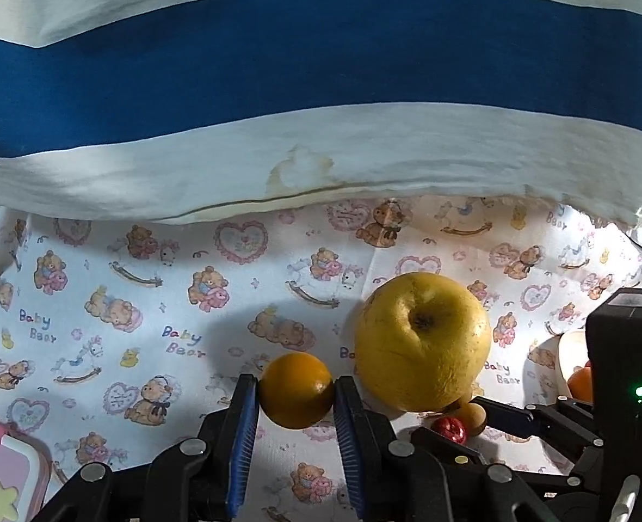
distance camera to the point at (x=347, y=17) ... 0.115 m
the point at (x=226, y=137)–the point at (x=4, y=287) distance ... 0.239 m
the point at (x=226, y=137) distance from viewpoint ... 0.131 m
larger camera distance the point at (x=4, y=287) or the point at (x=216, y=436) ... the point at (x=4, y=287)
